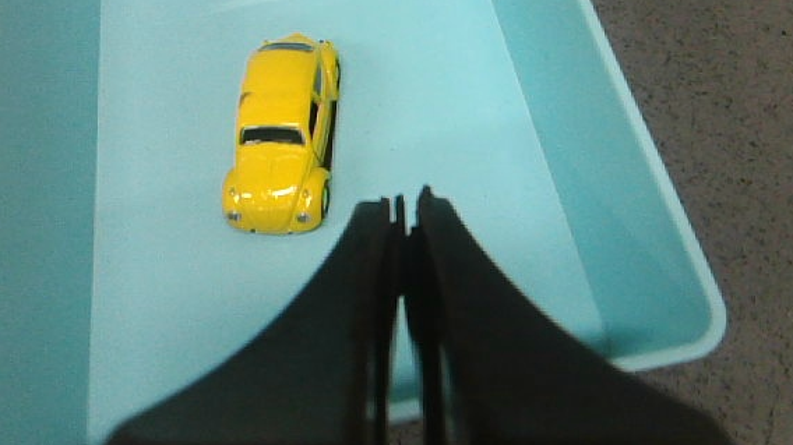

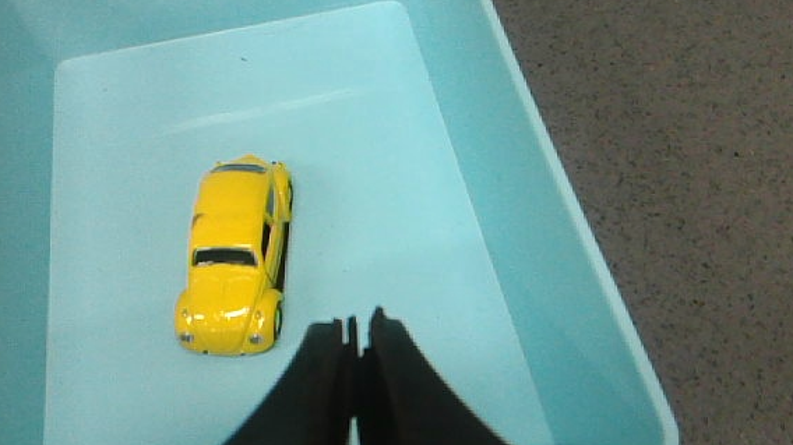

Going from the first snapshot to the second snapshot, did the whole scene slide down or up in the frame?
down
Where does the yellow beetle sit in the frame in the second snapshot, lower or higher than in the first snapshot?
lower
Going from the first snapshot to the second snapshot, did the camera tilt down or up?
up
